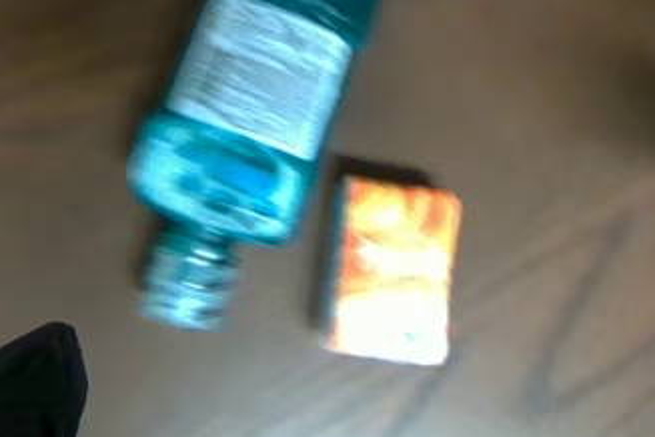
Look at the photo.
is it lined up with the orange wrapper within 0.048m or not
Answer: No.
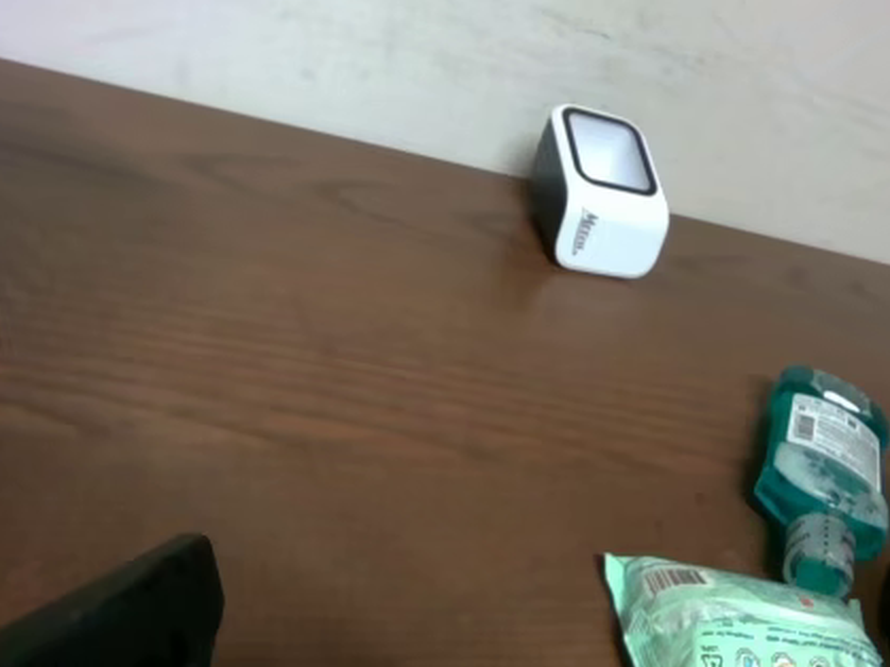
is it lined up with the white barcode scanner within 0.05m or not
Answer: No.
